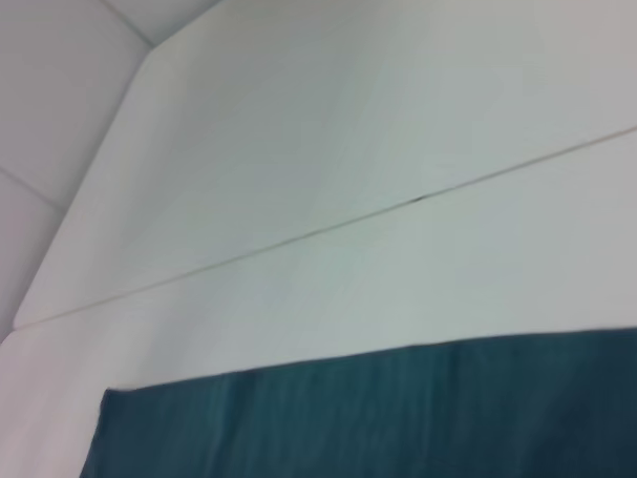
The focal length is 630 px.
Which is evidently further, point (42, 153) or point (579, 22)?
point (42, 153)

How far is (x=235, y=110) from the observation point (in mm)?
819

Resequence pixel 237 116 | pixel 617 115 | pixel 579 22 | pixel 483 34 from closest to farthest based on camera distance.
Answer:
1. pixel 617 115
2. pixel 579 22
3. pixel 483 34
4. pixel 237 116

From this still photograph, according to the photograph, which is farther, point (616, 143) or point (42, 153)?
point (42, 153)

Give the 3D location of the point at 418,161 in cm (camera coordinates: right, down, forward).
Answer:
(8.0, -6.3, 51.0)

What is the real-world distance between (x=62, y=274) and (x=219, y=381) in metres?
0.495

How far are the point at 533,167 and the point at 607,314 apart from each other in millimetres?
126

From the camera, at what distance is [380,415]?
39.7 centimetres

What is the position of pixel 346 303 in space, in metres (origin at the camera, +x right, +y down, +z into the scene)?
(0.021, 0.048, 0.476)

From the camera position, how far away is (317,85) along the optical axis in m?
0.701

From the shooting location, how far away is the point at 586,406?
313mm

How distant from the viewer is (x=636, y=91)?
1.312ft

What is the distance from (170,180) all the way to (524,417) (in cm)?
61.5

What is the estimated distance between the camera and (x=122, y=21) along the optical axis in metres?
1.220

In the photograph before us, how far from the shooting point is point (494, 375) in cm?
35.7

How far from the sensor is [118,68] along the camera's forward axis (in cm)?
121.7

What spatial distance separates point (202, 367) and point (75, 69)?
79.0 cm

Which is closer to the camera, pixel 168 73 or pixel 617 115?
pixel 617 115

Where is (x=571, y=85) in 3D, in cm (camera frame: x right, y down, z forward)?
(17.5, -10.6, 44.1)

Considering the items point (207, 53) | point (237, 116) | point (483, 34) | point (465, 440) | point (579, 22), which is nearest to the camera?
point (465, 440)

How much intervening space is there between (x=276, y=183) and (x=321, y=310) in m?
0.197

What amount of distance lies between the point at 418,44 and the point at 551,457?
1.358ft

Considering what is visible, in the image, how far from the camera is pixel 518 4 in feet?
1.746
